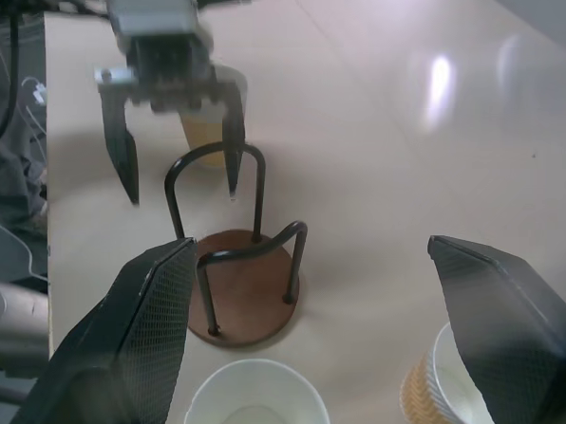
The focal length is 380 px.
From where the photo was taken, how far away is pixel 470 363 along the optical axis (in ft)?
0.265

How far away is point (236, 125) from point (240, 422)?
0.202 metres

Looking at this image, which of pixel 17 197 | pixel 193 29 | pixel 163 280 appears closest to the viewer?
pixel 163 280

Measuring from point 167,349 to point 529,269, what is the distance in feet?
0.247

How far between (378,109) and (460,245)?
41.5 cm

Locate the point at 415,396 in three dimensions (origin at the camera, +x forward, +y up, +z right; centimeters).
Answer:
(23.7, -11.7, 8.4)

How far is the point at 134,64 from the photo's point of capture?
0.227m

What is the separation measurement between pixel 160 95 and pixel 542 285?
22.2 centimetres

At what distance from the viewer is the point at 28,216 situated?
1091 mm

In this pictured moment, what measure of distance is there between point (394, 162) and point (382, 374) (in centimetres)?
23.0

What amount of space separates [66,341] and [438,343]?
20.9 centimetres

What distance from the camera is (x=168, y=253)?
84mm

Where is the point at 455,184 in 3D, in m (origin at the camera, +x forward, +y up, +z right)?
(0.407, 0.030, 0.186)

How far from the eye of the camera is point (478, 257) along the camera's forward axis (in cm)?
8.1

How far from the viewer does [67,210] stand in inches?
13.57

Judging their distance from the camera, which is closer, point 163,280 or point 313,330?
point 163,280

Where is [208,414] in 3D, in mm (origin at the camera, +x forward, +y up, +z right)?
(221, -121, -45)

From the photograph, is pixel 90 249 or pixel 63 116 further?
pixel 63 116

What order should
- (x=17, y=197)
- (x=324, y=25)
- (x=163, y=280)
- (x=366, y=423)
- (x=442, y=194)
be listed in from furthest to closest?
1. (x=17, y=197)
2. (x=324, y=25)
3. (x=442, y=194)
4. (x=366, y=423)
5. (x=163, y=280)

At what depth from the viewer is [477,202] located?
0.395m

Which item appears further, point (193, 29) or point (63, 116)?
point (63, 116)

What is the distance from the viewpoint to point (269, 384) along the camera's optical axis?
0.226 m

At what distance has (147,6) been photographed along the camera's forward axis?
186 millimetres
